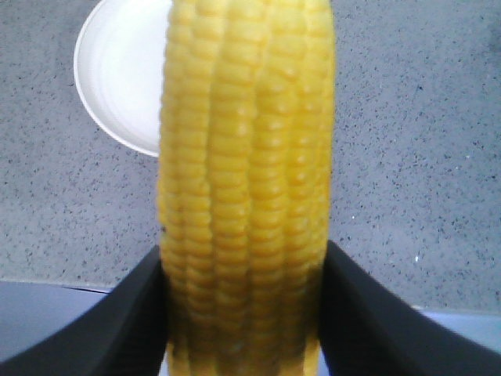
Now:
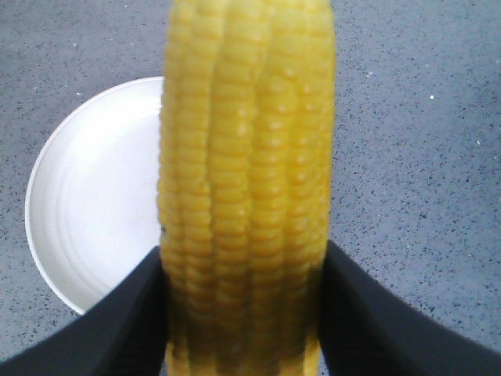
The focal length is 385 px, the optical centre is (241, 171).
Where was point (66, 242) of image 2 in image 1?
[108, 99]
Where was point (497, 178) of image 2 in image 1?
[486, 59]
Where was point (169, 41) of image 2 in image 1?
moved
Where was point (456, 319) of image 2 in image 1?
[447, 167]
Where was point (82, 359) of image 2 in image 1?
on the gripper
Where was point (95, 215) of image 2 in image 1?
[132, 80]
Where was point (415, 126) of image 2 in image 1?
[414, 17]
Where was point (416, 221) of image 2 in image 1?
[413, 91]
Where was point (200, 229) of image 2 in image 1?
moved
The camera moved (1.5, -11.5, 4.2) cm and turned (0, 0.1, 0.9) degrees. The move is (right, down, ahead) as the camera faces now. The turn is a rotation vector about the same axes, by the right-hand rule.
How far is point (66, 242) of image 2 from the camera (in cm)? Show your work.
Match in image 1: (108, 99)
Lens distortion: small
With the camera's turn undone = (108, 99) rotated by (0, -0.1, -0.9) degrees = (106, 101)
Parallax in y = 101 − 242 = -141 px
Pixels from centre = 101 − 171 = -70 px
Depth = (focal length × move down − pixels from centre × move ahead) / parallax = (385 × (-11.5) − (-70) × 4.2) / (-141) = (-4427.5 − (-294)) / (-141) = -4133.5 / (-141) = 29.3 cm
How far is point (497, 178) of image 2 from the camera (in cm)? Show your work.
Match in image 1: (486, 59)
Lens distortion: small
With the camera's turn undone = (486, 59) rotated by (0, -0.1, -0.9) degrees = (483, 55)
Parallax in y = 55 − 178 = -123 px
Pixels from centre = 55 − 171 = -116 px
Depth = (focal length × move down − pixels from centre × move ahead) / parallax = (385 × (-11.5) − (-116) × 4.2) / (-123) = (-4427.5 − (-487.2)) / (-123) = -3940.3 / (-123) = 32.0 cm
